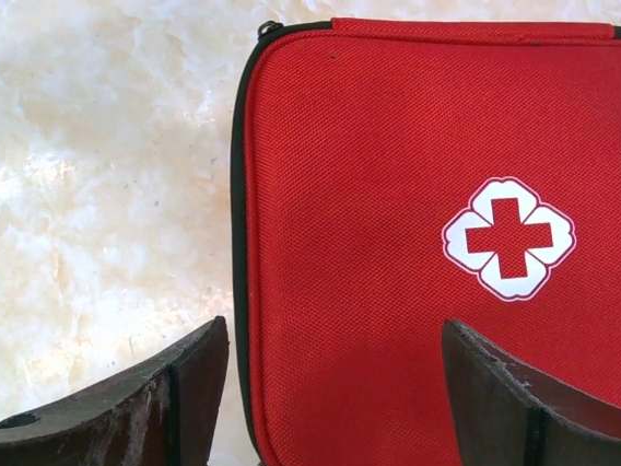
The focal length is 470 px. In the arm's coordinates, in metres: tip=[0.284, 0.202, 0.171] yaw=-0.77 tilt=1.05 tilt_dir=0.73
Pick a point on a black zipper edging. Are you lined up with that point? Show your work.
Black zipper edging: at (270, 32)
Going straight down, the gripper lands at: (318, 336)
Gap right in the image ~ -0.027 m
Gap up in the image ~ 0.148 m
Image right, in the arm's axes = (cos(yaw), sin(yaw)) = (cos(-0.77), sin(-0.77)) = (0.718, -0.696)
Image up, in the arm's axes = (-sin(yaw), cos(yaw)) = (0.696, 0.718)
Move = gap right * image right + gap up * image up = -0.027 * (0.718, -0.696) + 0.148 * (0.696, 0.718) = (0.084, 0.125) m
Goal = tip + move = (0.284, 0.202) + (0.084, 0.125) = (0.368, 0.327) m
Distance to move = sqrt(0.084**2 + 0.125**2) = 0.151 m
Lined up (within 0.02 m)? 0.151 >= 0.02, so no
